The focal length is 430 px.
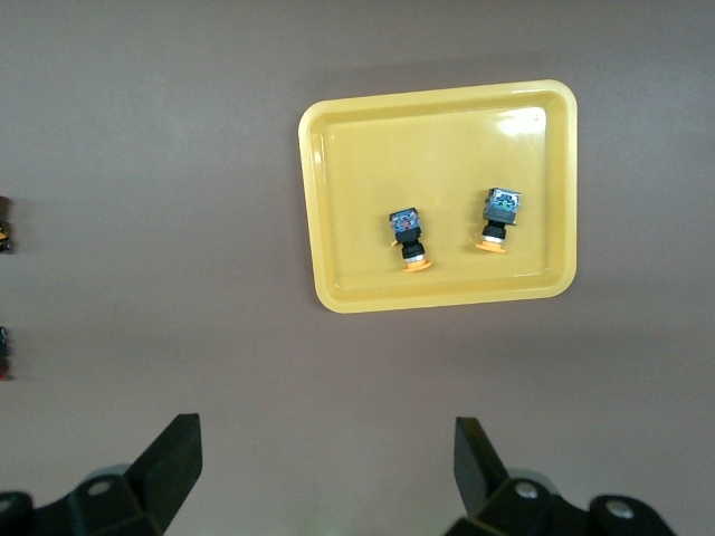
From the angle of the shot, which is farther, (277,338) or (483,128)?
(277,338)

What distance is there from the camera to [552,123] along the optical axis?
20.91 inches

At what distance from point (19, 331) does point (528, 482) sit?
0.727 metres

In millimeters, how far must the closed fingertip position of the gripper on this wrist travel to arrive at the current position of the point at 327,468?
526

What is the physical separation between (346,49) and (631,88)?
0.354 meters

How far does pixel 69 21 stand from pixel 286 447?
0.629 meters

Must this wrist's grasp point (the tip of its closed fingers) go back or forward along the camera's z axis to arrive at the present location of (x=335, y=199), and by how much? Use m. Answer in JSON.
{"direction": "forward", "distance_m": 0.400}

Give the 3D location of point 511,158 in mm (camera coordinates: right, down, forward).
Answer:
(191, -142, 547)

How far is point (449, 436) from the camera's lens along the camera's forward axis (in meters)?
0.618

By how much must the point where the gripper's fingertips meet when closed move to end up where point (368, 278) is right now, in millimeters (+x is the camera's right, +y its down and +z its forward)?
(21, -48, 418)

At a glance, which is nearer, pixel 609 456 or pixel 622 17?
pixel 622 17

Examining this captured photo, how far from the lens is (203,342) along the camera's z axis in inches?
23.77

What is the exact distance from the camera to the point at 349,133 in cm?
54.7

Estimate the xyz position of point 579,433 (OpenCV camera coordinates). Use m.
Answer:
(0.312, 0.234, 0.611)

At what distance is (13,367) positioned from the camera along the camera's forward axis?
61.9cm

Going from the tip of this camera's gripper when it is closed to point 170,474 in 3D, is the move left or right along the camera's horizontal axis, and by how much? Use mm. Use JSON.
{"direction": "left", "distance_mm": 45}

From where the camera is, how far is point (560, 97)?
51.0cm

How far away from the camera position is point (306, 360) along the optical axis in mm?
604

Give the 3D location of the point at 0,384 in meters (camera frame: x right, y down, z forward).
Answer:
(-0.524, 0.167, 0.624)

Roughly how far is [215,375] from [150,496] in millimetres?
528

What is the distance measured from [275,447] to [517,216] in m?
0.471

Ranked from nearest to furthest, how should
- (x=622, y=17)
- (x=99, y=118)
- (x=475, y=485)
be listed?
(x=475, y=485), (x=622, y=17), (x=99, y=118)

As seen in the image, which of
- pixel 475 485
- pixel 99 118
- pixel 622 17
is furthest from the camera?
pixel 99 118

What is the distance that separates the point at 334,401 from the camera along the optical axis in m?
0.614

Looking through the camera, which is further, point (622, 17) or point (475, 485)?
point (622, 17)

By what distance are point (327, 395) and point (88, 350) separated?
1.138 ft

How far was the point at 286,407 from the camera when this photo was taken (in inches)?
24.33
